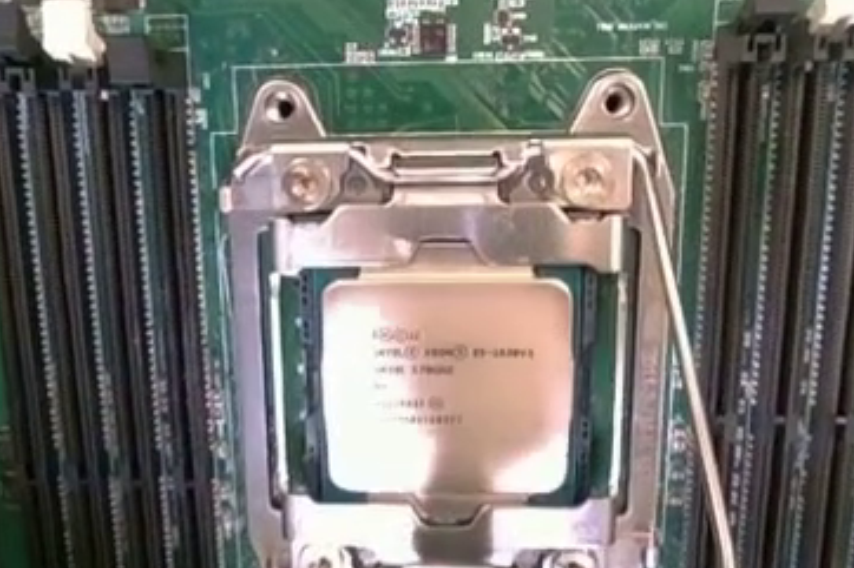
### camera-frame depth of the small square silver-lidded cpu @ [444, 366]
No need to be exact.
It's about 16 cm away.

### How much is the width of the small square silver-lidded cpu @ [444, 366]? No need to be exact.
Somewhere near 4 cm.

